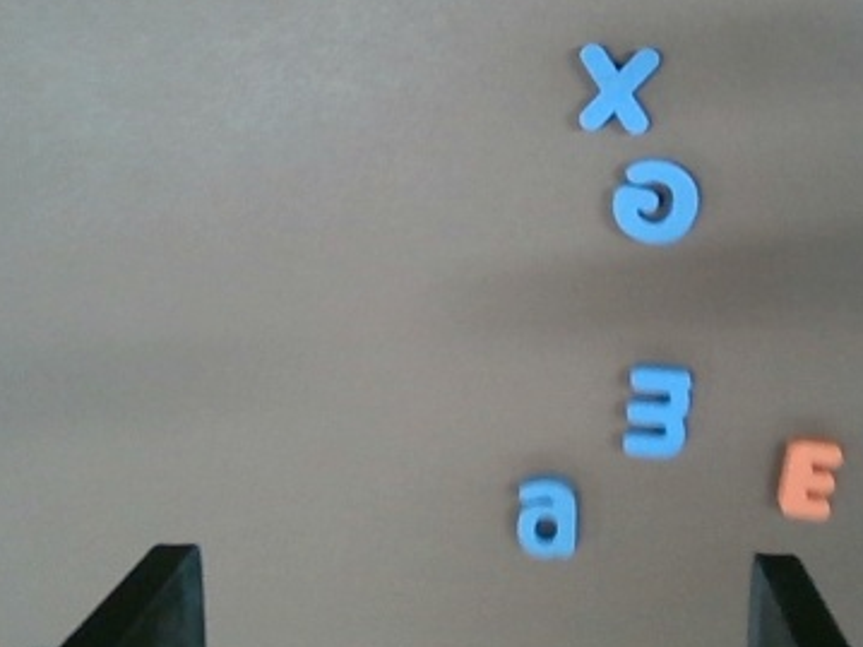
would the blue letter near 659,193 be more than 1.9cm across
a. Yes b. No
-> a. Yes
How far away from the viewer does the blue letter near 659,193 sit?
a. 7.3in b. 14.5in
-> b. 14.5in
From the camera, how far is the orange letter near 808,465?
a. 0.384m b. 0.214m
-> a. 0.384m
